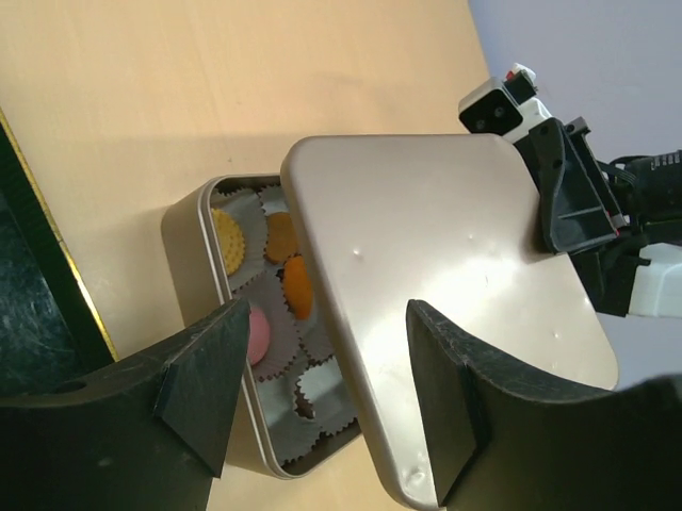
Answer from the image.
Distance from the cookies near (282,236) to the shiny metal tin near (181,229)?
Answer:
75 millimeters
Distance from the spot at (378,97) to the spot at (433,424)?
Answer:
436 millimeters
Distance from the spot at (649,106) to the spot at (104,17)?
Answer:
722 millimeters
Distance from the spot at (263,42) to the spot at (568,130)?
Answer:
264 millimeters
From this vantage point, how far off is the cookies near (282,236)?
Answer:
302 millimeters
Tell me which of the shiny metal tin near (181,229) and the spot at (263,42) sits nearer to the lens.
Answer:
the shiny metal tin near (181,229)
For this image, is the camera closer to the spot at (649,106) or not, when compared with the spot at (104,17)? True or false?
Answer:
false
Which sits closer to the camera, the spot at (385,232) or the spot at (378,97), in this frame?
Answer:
the spot at (385,232)
